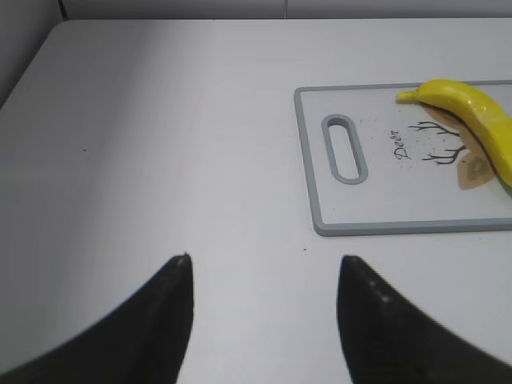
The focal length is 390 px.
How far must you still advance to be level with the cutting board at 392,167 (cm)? 31.7cm more.
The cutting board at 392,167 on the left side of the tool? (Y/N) N
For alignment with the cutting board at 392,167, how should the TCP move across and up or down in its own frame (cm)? It's 14.6cm right and 6.8cm down.
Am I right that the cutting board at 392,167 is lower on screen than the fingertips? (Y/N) N.
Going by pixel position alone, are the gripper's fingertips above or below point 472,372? The gripper's fingertips appear above point 472,372 in the picture.
